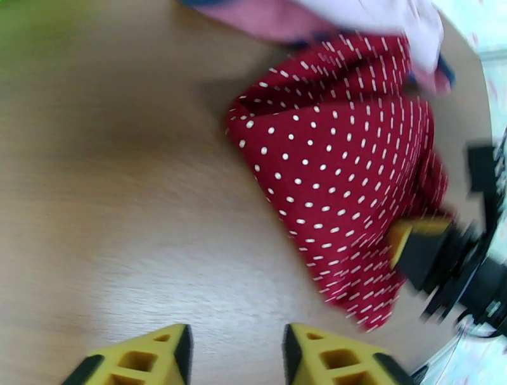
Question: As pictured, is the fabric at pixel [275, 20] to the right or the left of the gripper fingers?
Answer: Right.

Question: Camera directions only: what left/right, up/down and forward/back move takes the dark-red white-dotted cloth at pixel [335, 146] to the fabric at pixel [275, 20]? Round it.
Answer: Left 0.04 meters, up 0.10 meters and back 0.00 meters.

